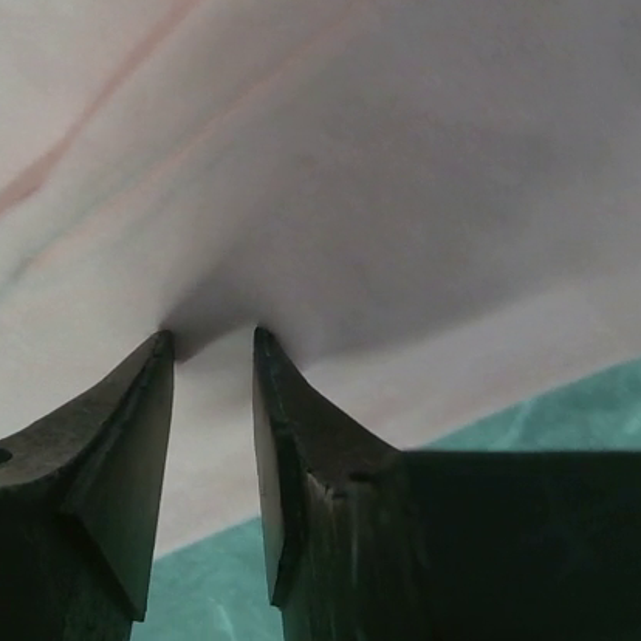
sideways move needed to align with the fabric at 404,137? right: 4cm
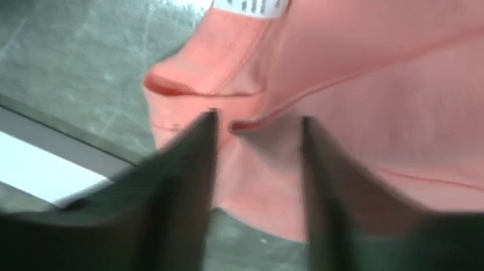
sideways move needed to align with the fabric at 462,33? right: 9cm
